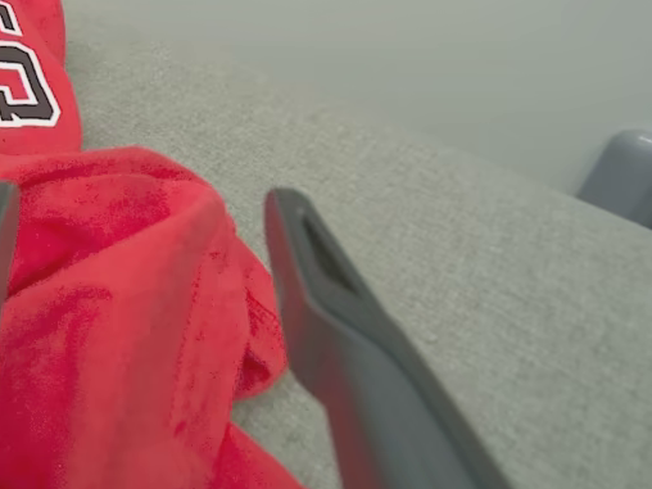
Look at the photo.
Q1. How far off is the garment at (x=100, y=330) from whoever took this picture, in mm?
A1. 121 millimeters

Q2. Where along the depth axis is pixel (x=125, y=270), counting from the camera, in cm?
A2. 13.0 centimeters

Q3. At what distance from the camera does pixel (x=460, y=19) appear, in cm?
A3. 50.8 centimeters

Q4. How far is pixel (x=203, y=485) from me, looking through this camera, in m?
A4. 0.129 meters

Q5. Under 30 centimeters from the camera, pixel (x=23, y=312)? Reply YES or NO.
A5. YES

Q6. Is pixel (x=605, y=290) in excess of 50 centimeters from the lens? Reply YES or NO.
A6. NO

